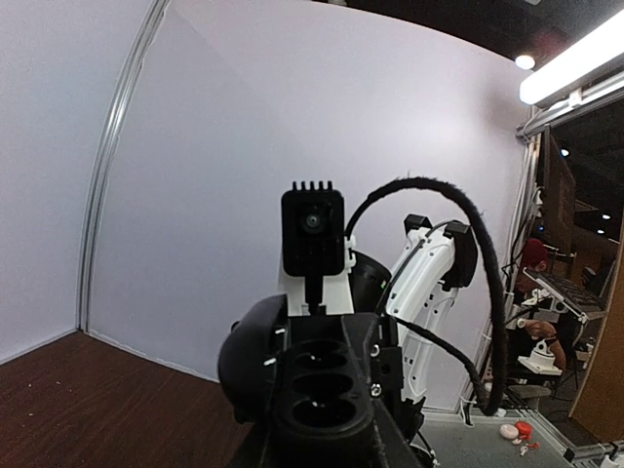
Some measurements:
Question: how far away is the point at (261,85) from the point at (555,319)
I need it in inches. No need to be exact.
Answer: 38

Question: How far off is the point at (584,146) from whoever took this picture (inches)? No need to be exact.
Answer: 135

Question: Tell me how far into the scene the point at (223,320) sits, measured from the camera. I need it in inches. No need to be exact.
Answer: 28

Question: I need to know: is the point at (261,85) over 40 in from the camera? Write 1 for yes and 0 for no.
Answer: 0

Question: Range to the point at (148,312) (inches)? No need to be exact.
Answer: 28

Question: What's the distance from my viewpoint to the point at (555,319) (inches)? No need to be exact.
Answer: 28

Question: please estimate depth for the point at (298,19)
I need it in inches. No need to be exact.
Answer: 27

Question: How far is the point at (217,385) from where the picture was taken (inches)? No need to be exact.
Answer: 25

